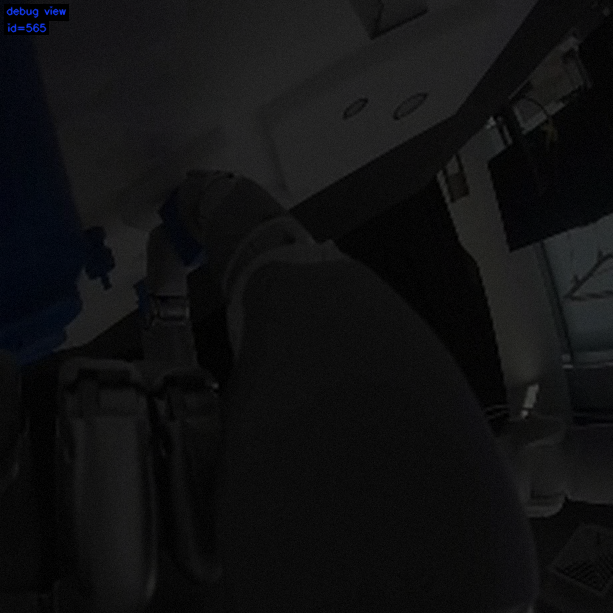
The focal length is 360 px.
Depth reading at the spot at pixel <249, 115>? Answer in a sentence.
From the viewpoint of this photo, the spot at pixel <249, 115> is 13.3 cm away.
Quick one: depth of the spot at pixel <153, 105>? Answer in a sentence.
The spot at pixel <153, 105> lies at roughly 9.5 cm from the camera.
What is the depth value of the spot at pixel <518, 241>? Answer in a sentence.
From the look of it, the spot at pixel <518, 241> is 139.5 cm from the camera.
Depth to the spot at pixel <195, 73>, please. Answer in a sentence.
The camera sees the spot at pixel <195, 73> at a depth of 9.4 cm.
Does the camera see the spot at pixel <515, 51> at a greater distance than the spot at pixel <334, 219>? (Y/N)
N
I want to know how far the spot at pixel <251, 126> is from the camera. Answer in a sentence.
From the lens, the spot at pixel <251, 126> is about 14.1 cm away.
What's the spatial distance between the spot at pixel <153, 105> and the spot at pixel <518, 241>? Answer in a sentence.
From the spot at pixel <153, 105> to the spot at pixel <518, 241> it is 161.8 cm.
